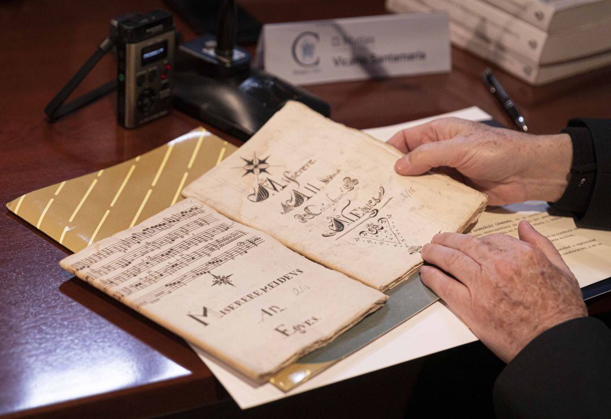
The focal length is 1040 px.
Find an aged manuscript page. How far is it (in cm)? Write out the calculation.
Pixel: (224, 287)
Opposite edges: (63, 260), (353, 324)
Apparent size = √((353 − 63)² + (324 − 260)²) = 297 px
Actual size ≈ 20.3 cm
Depth = focal length × actual size ÷ apparent size = 1040 × 20.3 ÷ 297 = 71.1 cm
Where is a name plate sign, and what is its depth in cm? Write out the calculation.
Pixel: (356, 48)
Opposite edges: (257, 54), (448, 41)
Apparent size = √((448 − 257)² + (54 − 41)²) = 191 px
Actual size ≈ 19.0 cm
Depth = focal length × actual size ÷ apparent size = 1040 × 19.0 ÷ 191 = 103.5 cm
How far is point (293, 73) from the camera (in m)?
1.023
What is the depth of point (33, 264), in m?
0.741
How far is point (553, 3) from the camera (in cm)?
103.7
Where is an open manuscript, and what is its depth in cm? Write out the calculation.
Pixel: (268, 243)
Opposite edges: (115, 298), (476, 191)
Apparent size = √((476 − 115)² + (298 − 191)²) = 377 px
Actual size ≈ 27.2 cm
Depth = focal length × actual size ÷ apparent size = 1040 × 27.2 ÷ 377 = 75.0 cm
